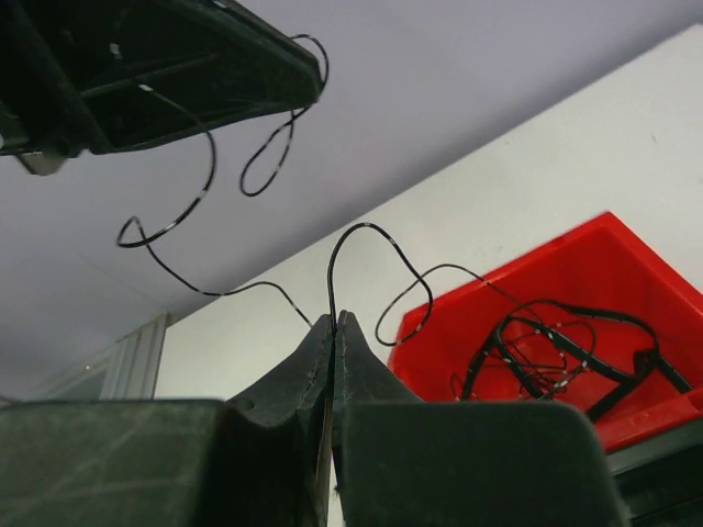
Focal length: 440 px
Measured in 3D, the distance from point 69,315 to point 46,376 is 5.5 in.
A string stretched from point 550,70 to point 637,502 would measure 16.5 in.
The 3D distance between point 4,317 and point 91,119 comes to 21.4 in.
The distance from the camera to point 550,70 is 18.1 in.
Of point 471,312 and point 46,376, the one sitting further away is point 46,376.
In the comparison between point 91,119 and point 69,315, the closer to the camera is point 91,119.
